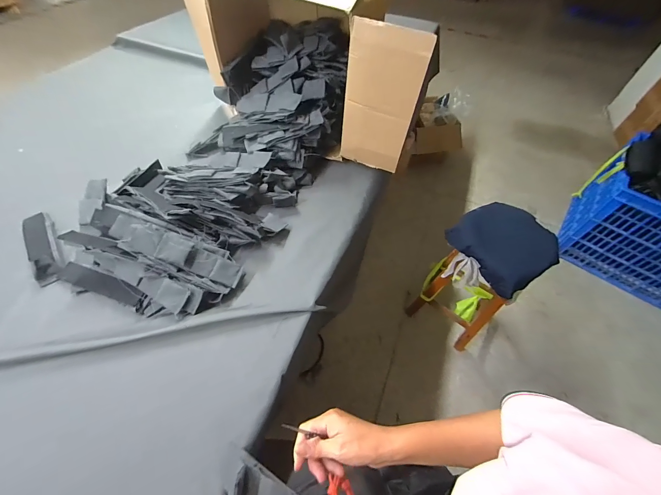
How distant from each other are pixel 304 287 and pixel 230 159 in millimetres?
394

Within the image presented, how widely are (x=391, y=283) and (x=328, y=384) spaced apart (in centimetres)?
59.6

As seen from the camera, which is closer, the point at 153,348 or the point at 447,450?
the point at 447,450

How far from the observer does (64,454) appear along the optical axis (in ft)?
1.32

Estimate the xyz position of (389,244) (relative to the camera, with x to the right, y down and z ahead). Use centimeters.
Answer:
(34.6, -1.9, 167.8)

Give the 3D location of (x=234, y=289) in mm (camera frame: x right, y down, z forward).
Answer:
(-185, 81, 551)

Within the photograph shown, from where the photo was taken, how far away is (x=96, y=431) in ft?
1.36

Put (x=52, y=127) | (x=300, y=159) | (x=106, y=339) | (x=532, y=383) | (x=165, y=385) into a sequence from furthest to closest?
(x=532, y=383)
(x=52, y=127)
(x=300, y=159)
(x=106, y=339)
(x=165, y=385)

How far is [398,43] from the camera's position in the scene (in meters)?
0.53

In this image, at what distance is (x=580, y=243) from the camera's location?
1483 mm

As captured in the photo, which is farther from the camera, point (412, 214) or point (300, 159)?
point (412, 214)

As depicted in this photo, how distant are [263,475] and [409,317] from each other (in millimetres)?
1141

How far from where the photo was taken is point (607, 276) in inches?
57.07

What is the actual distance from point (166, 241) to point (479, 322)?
112.4 centimetres

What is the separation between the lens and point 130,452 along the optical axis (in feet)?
1.33

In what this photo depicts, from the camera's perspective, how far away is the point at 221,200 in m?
0.62

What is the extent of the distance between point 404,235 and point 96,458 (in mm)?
1522

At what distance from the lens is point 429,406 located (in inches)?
45.27

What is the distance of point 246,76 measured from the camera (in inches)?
31.60

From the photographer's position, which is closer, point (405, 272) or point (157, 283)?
point (157, 283)

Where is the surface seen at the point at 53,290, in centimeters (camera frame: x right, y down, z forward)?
(-52.7, 8.3, 54.1)

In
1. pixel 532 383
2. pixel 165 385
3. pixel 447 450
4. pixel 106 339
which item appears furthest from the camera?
pixel 532 383

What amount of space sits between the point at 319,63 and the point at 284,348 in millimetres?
705
